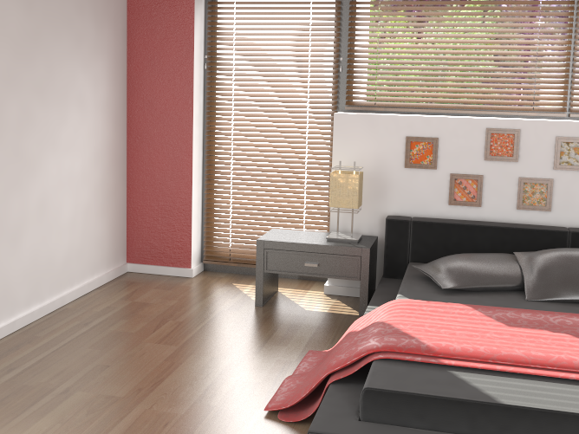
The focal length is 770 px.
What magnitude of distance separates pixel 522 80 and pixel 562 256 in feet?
4.45

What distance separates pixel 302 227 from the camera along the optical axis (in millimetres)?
5409

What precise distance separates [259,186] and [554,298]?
2220mm

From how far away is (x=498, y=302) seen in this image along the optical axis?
3.94 metres

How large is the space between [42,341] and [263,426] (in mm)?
1506

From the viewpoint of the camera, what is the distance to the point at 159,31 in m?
5.24

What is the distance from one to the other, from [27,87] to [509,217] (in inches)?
117

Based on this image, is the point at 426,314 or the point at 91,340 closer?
the point at 426,314

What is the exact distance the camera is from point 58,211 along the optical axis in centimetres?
457

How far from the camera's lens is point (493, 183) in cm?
480

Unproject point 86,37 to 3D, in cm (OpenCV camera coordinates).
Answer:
(-127, -112, 474)

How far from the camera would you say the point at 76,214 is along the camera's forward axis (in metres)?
4.79

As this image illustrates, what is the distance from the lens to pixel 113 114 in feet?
17.0

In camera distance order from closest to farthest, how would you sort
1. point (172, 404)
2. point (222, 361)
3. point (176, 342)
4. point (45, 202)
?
1. point (172, 404)
2. point (222, 361)
3. point (176, 342)
4. point (45, 202)

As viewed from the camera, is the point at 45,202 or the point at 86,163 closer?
the point at 45,202

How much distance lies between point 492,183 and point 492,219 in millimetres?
228

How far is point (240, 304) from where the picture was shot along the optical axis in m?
4.84

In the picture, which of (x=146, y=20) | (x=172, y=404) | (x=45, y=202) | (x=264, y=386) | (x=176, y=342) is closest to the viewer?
(x=172, y=404)

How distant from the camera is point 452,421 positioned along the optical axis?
107 inches

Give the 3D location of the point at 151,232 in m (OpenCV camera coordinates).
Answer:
(-0.99, 0.11, 5.49)

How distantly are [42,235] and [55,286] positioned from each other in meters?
0.37

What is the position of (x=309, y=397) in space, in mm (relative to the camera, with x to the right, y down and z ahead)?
(88, 784, 3388)

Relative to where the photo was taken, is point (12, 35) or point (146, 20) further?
point (146, 20)
